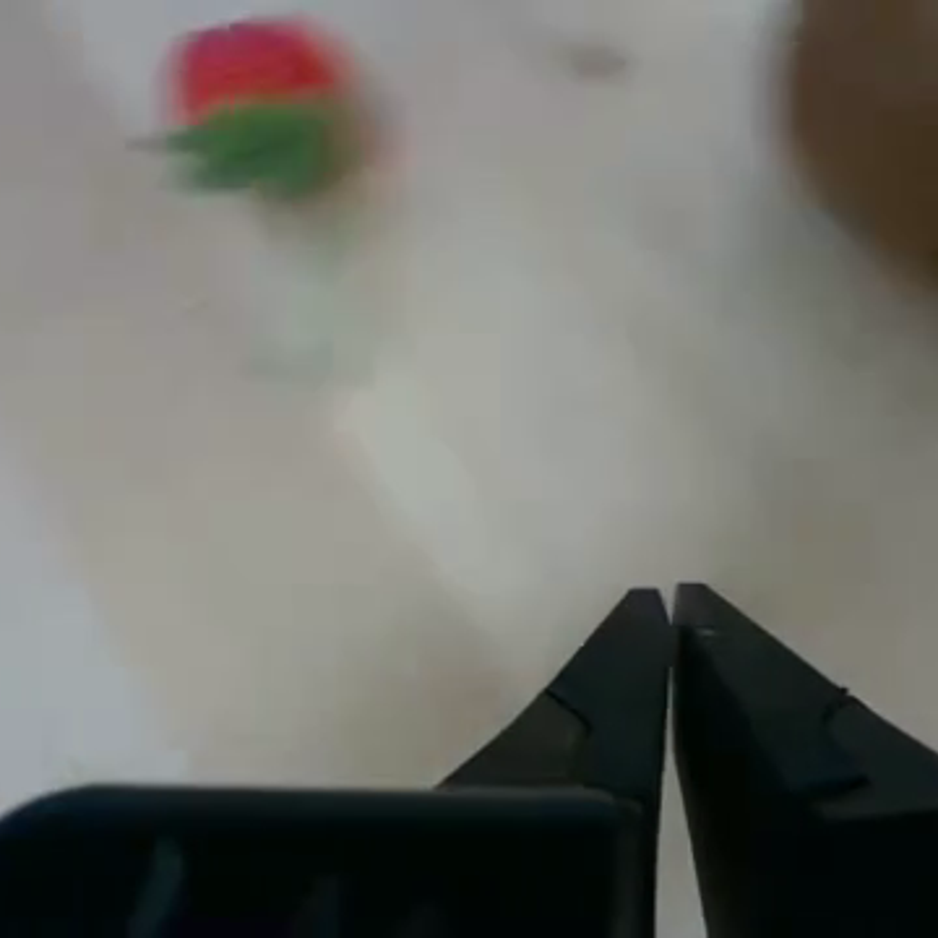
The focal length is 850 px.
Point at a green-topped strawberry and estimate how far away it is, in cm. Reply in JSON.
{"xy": [261, 142], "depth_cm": 12.3}
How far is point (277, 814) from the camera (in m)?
0.04
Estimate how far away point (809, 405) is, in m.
0.12
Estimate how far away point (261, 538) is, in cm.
12.7
